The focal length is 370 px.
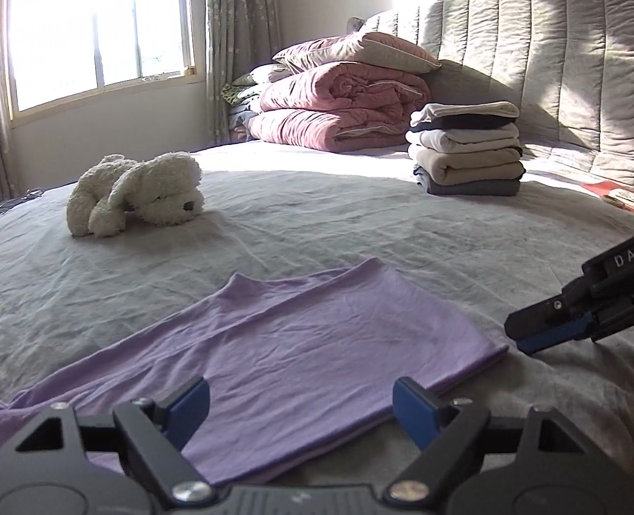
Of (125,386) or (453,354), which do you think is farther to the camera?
(453,354)

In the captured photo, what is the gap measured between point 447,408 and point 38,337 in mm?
339

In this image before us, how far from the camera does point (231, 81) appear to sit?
233.1cm

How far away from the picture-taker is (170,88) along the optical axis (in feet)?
7.505

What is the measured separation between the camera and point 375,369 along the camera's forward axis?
22.1 cm

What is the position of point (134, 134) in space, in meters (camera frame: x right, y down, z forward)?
(-1.237, -0.874, 2.257)

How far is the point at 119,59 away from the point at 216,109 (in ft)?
2.912

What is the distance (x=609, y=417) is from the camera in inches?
6.28

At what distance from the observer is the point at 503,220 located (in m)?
0.490

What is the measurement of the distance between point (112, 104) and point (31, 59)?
2.612ft

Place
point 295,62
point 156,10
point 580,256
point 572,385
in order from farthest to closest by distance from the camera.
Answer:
point 156,10, point 295,62, point 580,256, point 572,385

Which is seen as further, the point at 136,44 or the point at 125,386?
the point at 136,44

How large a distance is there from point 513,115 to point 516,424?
0.684 metres

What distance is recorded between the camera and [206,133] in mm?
2465

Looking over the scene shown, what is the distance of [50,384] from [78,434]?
0.189 meters

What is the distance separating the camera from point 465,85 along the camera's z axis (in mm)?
1184

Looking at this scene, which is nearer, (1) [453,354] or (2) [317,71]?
(1) [453,354]

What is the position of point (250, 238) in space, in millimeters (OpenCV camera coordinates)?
(-83, -24, 461)

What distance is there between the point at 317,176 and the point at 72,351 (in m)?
0.646

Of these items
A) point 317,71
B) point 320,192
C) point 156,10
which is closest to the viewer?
point 320,192

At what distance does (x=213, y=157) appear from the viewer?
1.290 meters

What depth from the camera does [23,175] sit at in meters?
1.901

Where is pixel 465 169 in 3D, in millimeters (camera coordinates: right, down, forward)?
(270, -164, 633)
